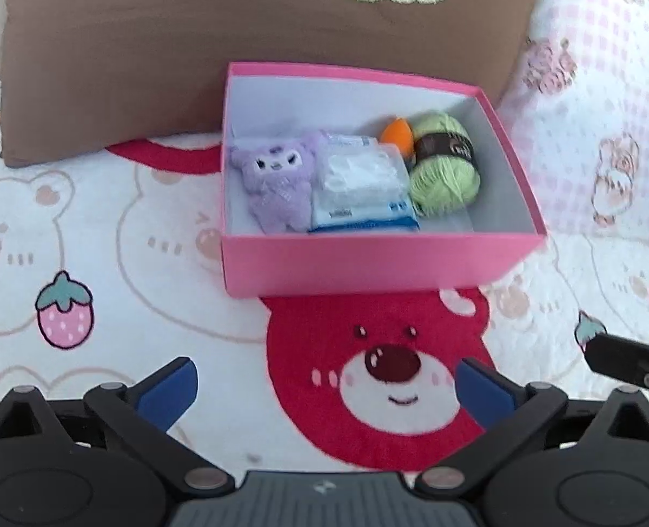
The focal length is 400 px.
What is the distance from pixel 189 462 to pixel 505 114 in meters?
0.520

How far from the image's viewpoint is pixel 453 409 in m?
0.347

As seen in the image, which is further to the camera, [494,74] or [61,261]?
[494,74]

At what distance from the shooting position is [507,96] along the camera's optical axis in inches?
17.92

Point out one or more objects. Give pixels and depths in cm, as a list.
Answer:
- purple plush toy [275, 187]: 38.7 cm
- pink checked pillow [631, 112]: 41.6 cm
- green yarn ball [445, 165]: 39.7 cm
- orange sponge [397, 134]: 43.2 cm
- brown pillow [237, 31]: 34.7 cm
- open pink box [372, 263]: 33.2 cm

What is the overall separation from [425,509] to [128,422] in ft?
0.205

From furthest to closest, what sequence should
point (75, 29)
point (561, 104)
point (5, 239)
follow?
point (561, 104)
point (5, 239)
point (75, 29)

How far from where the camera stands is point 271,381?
1.088ft

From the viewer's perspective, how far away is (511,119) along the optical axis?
0.449 metres

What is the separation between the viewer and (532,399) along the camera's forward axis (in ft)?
0.280

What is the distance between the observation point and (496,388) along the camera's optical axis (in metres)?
0.108

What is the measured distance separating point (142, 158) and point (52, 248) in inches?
5.66

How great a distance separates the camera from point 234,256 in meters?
0.295

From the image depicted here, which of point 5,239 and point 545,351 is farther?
point 545,351

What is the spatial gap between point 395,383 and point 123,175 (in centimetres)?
35.6

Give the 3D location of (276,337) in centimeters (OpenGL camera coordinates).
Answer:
(-4.2, -6.5, -35.4)

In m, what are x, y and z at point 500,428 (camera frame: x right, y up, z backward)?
(0.037, -0.035, -0.074)

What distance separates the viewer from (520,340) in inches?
15.70
